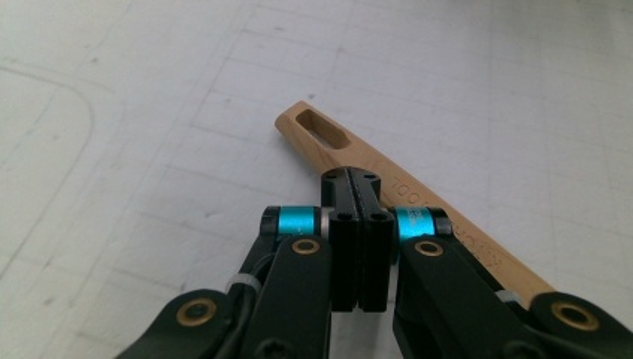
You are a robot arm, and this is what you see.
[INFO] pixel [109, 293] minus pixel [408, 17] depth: -3 inches
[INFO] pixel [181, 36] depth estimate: 6 inches
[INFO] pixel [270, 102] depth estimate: 5 inches
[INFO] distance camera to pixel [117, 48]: 6 inches
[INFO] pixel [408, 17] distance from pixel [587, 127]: 4 inches
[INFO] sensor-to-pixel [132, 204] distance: 4 inches
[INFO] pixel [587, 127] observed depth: 5 inches
